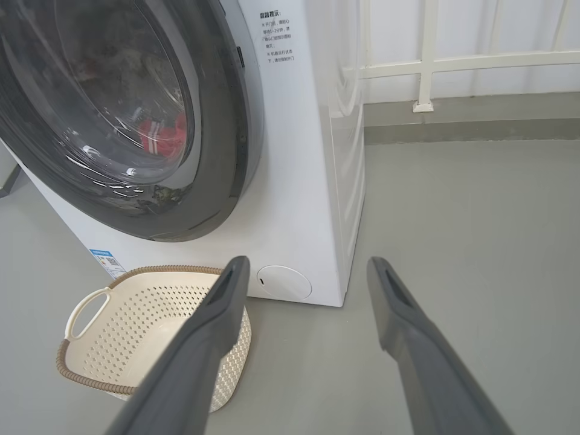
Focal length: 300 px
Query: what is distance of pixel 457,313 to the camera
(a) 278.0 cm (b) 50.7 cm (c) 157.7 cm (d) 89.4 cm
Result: (b)
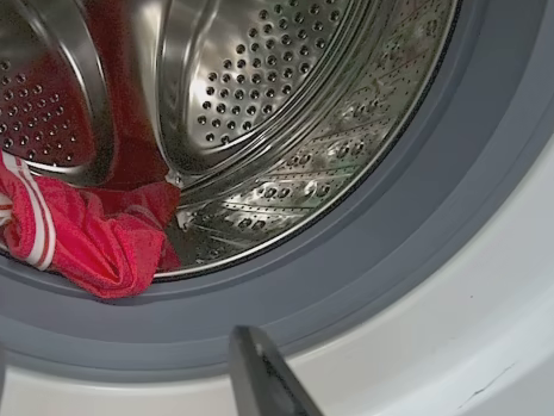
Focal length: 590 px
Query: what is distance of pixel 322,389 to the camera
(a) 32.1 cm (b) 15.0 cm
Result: (a)
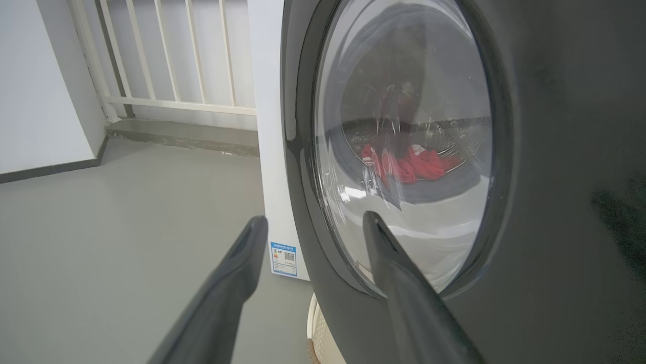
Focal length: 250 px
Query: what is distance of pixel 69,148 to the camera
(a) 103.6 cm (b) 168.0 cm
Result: (a)
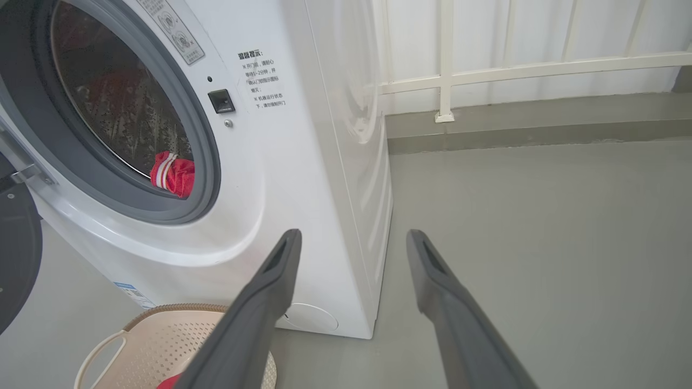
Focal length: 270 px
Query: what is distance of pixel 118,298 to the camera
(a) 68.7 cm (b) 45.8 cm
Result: (a)
